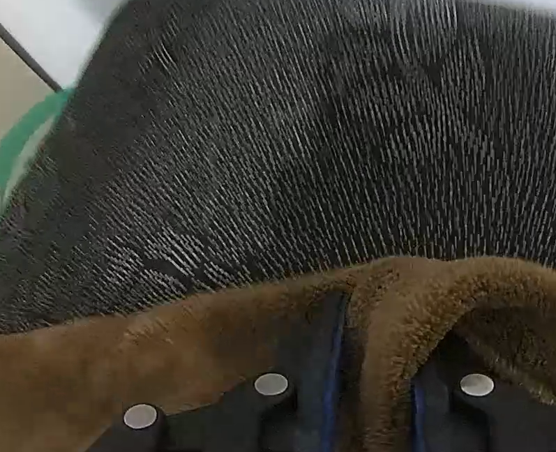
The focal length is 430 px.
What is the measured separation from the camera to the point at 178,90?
0.827 feet

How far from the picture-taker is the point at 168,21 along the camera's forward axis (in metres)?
0.290

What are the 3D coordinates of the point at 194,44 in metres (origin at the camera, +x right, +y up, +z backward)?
(-0.059, 0.117, -0.264)

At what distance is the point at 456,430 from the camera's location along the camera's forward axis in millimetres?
68

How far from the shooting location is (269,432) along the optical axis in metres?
0.073

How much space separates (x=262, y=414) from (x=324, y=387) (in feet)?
0.046

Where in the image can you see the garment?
(124,374)

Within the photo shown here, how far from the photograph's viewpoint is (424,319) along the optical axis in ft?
0.283

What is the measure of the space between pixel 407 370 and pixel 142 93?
0.805ft

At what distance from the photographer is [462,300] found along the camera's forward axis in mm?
87

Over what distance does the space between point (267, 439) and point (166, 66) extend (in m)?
0.252

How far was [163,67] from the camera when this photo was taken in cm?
26.8

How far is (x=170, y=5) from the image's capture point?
11.75 inches

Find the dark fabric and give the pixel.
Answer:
[439, 132]

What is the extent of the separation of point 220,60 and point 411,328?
0.672 ft

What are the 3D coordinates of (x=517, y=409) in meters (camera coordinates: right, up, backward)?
(0.042, -0.035, -0.065)
